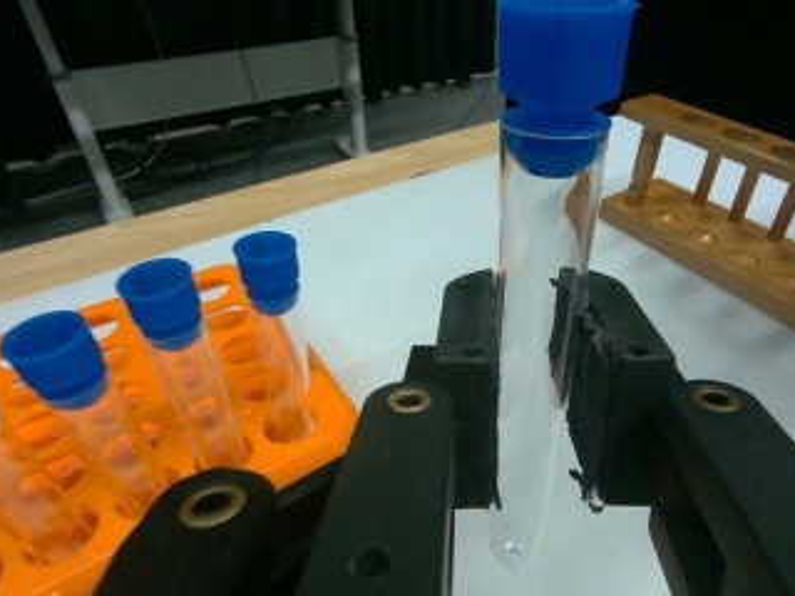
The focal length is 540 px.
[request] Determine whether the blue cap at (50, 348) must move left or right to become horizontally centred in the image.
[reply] right
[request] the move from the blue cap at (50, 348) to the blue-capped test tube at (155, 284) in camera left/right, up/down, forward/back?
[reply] 1.6 centimetres to the right; 1.4 centimetres up; 1.1 centimetres forward
